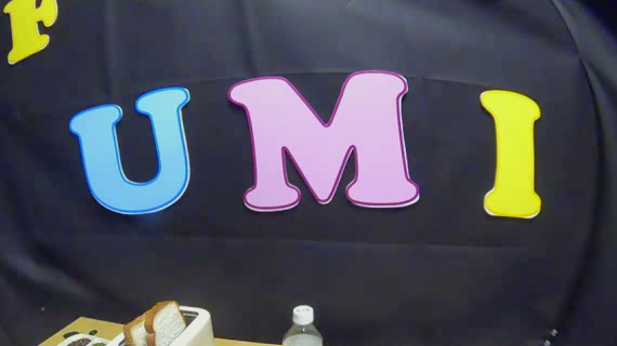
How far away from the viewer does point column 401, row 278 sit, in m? 0.702
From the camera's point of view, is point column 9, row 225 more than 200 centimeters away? Nope
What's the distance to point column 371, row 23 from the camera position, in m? 0.669
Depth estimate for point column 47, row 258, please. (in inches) 32.0
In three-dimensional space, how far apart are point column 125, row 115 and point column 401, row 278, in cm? 73.2
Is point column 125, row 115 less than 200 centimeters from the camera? Yep
